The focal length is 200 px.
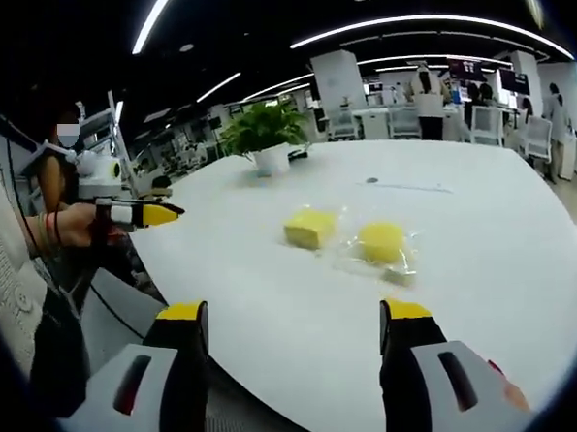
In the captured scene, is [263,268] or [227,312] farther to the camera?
[263,268]

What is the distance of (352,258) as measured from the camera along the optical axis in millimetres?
345

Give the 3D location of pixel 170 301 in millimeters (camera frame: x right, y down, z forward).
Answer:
(-250, 181, 353)

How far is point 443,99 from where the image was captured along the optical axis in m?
1.769

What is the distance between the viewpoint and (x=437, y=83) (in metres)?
1.655

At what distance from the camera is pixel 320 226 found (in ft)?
1.272

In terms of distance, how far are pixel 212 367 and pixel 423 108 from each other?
3.019 meters

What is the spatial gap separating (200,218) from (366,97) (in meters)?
5.644

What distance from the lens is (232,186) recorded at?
3.099 feet

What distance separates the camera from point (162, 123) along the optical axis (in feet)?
16.040

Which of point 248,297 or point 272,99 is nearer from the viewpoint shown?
point 248,297

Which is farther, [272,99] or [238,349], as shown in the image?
[272,99]

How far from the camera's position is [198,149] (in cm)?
529.6

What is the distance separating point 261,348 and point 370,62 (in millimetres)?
6645

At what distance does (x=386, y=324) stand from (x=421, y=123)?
9.911 feet

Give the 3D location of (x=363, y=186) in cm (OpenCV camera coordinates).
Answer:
(22.2, -8.8, 57.9)

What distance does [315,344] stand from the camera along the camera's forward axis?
22.4 cm
